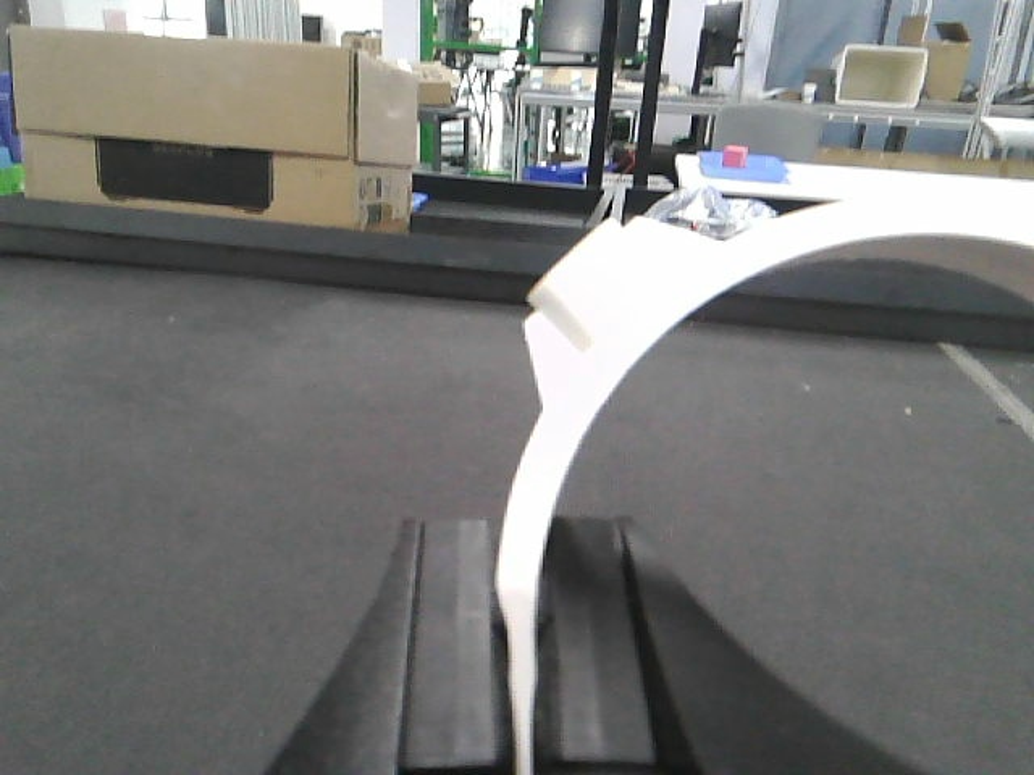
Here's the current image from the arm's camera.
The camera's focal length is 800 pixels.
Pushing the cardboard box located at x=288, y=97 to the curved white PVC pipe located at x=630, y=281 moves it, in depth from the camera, closer
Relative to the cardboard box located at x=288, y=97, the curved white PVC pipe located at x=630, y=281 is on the right in the image.
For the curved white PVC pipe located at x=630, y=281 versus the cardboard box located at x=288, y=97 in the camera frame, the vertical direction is down.
